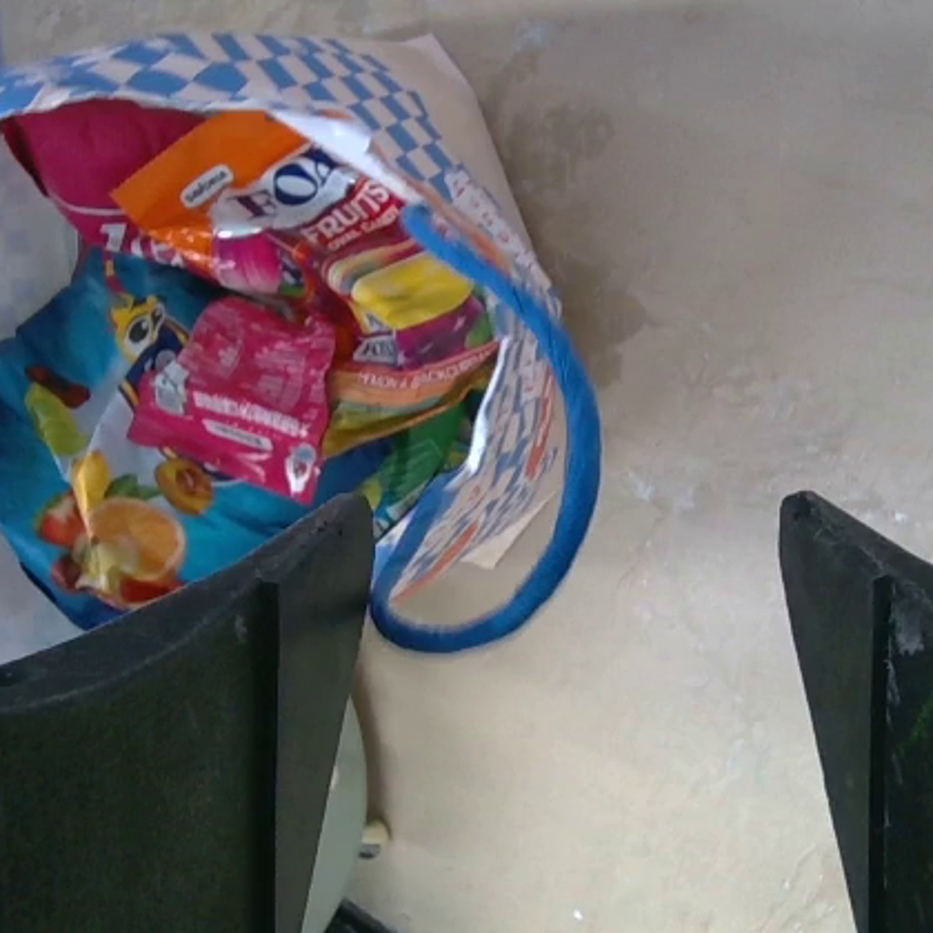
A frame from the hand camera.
The snacks measures 0.077 metres across.
